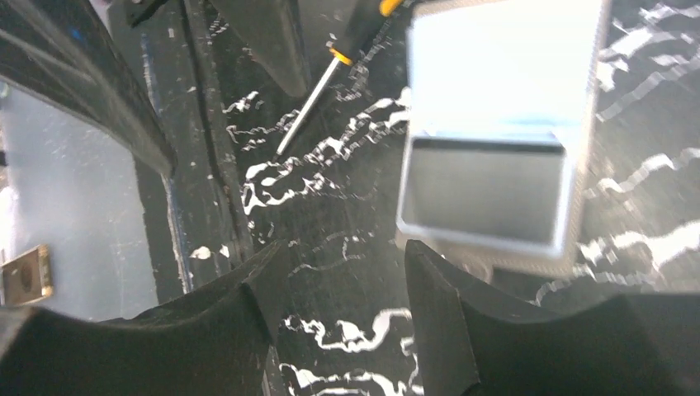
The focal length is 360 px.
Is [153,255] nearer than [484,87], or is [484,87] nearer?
[484,87]

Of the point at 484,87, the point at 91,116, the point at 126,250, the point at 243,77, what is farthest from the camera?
the point at 126,250

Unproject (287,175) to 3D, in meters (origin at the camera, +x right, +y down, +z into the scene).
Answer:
(-0.052, -0.022, 0.297)

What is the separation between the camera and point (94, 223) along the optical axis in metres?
0.46

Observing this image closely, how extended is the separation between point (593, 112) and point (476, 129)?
2.39 inches

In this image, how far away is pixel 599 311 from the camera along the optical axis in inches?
1.54

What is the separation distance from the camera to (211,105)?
1.146ft

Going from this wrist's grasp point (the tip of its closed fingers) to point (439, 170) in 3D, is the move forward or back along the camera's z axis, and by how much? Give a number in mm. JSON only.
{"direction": "forward", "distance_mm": 79}

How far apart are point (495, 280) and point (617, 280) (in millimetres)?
60

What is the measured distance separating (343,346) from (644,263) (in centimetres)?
19.4

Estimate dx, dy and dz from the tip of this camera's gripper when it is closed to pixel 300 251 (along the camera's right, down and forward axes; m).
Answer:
(-0.038, 0.021, 0.140)

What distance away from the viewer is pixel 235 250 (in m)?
0.33

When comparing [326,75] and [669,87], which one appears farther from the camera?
[326,75]

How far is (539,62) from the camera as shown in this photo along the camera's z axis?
20.3 cm

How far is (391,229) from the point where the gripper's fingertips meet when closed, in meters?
0.10

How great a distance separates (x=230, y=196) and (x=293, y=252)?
9.0cm

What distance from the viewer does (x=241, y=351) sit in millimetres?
86

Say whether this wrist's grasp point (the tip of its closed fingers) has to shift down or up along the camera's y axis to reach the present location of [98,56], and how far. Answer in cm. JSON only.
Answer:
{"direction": "up", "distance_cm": 6.0}

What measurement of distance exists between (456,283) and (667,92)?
0.17 meters

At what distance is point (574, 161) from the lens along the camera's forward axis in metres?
0.19

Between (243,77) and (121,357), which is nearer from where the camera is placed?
(121,357)

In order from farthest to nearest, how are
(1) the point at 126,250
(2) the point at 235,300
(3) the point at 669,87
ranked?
(1) the point at 126,250 > (3) the point at 669,87 > (2) the point at 235,300

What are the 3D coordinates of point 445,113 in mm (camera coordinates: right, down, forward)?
(61, -57, 229)

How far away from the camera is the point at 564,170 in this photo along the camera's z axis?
19.6cm

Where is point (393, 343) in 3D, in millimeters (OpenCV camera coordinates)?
(30, 99, 248)

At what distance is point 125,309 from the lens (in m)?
0.42

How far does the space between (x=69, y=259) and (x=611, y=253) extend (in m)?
0.61
